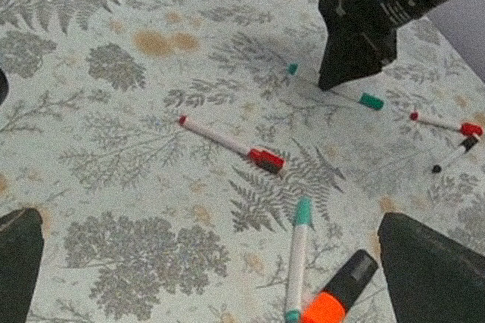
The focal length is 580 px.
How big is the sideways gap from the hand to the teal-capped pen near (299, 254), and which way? Right: 7.2 cm.
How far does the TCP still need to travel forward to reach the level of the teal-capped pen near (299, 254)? 16.8 cm.
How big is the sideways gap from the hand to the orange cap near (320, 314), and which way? Right: 8.3 cm.
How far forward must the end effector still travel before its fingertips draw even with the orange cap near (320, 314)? 11.1 cm.
